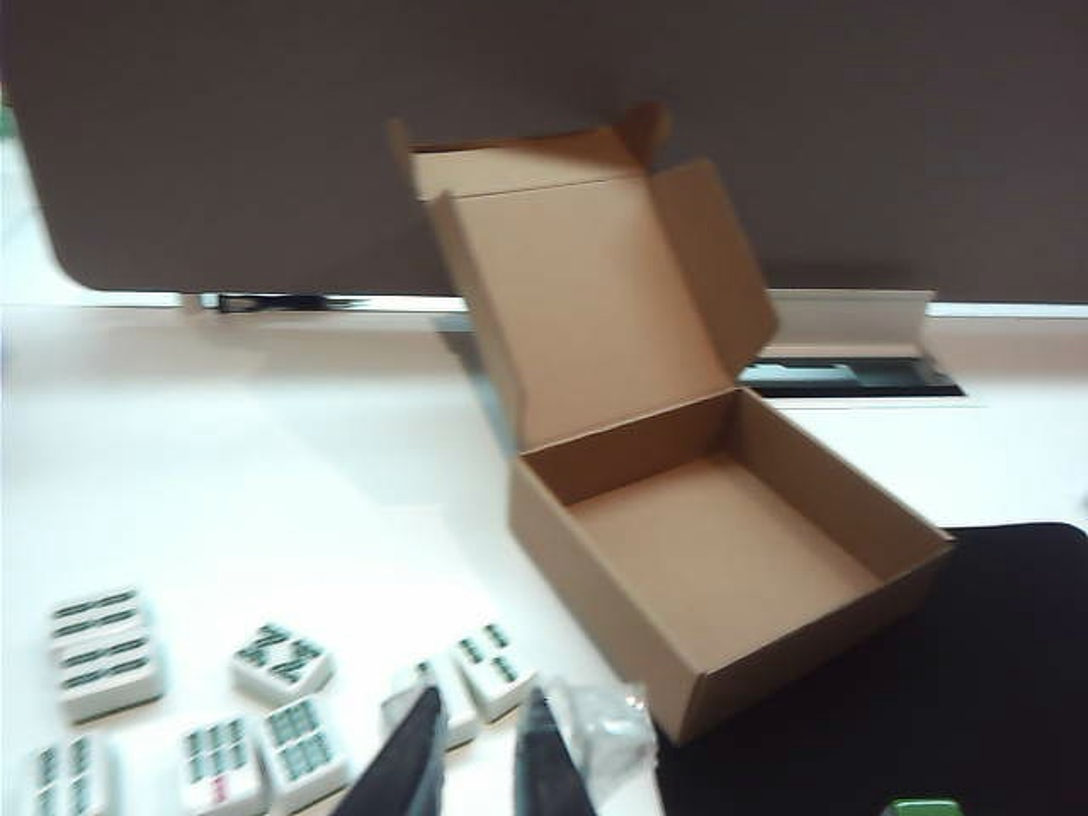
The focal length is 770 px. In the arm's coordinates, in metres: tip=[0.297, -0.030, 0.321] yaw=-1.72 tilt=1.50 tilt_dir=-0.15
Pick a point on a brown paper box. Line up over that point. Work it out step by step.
Brown paper box: at (719, 551)
Spot straight below the gripper: below the image
Offset right in the image ≈ 0.130 m
Offset up in the image ≈ 0.326 m
Image right, in the arm's axes = (cos(yaw), sin(yaw)) = (cos(-1.72), sin(-1.72)) = (-0.149, -0.989)
Image up, in the arm's axes = (-sin(yaw), cos(yaw)) = (0.989, -0.149)
Move = offset right · image right + offset up · image up = 0.130 · (-0.149, -0.989) + 0.326 · (0.989, -0.149) = (0.303, -0.177) m
New position = tip + move = (0.297, -0.030) + (0.303, -0.177) = (0.600, -0.207) m
Length of the move = √(0.303² + (-0.177)²) = 0.351 m
Lined up already (within 0.02 m)? 0.351 ≥ 0.02, so no
